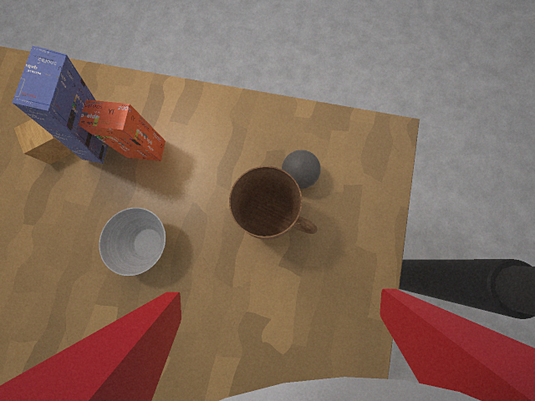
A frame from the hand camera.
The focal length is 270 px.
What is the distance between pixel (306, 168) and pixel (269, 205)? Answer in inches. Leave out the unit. 3.8
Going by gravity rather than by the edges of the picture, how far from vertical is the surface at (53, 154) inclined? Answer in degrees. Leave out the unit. 0
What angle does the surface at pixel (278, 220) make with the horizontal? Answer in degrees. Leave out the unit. 0
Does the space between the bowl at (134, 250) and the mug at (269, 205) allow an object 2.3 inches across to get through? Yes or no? Yes
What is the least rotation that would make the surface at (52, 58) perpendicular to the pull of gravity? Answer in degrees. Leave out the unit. 18
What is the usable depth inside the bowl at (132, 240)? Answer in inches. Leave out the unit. 2.0
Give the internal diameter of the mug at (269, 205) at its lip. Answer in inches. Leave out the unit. 3.8
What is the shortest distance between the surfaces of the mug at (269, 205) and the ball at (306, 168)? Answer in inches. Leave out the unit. 0.5
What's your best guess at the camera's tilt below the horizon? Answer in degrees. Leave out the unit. 77
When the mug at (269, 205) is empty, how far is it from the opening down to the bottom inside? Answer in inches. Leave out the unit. 4.5
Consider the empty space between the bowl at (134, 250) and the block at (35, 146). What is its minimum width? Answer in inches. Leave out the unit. 7.3
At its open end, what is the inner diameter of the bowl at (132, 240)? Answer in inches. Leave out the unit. 4.1
